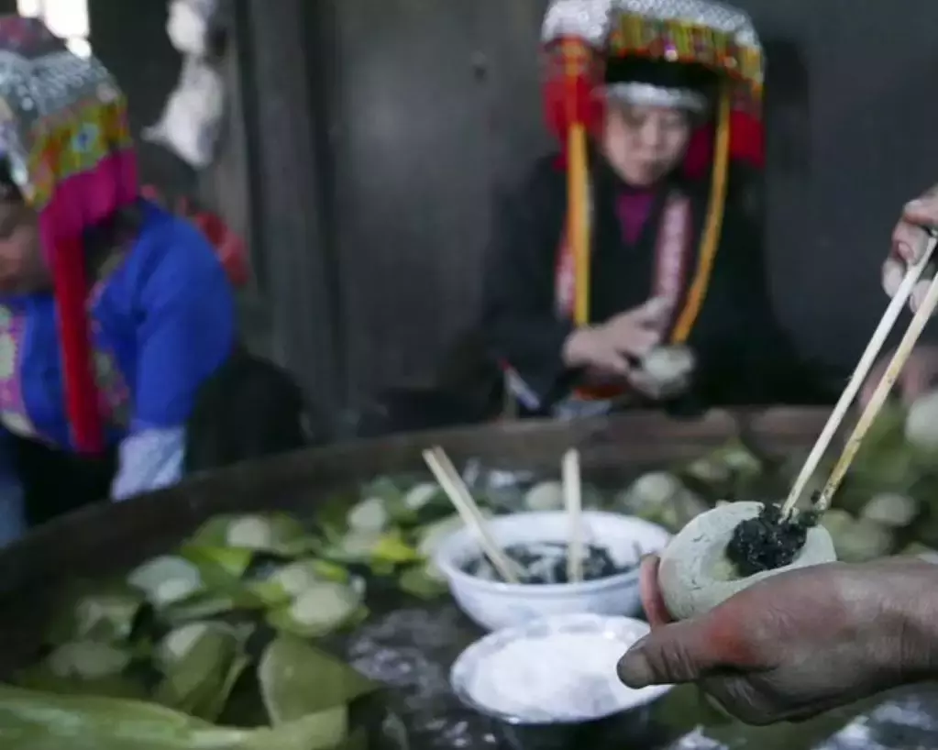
Prompt: I'm curious how long the black filling in bowl located at <551, 563> is.
Response: 14 centimeters

Prompt: I'd like the distance from the camera to the black filling in bowl located at <551, 563>.
Response: 135 centimeters

Prompt: Compute the norm of the vector from the wooden chopstick located at <468, 511> to the black filling in bowl located at <551, 563>.
Response: 8 centimeters

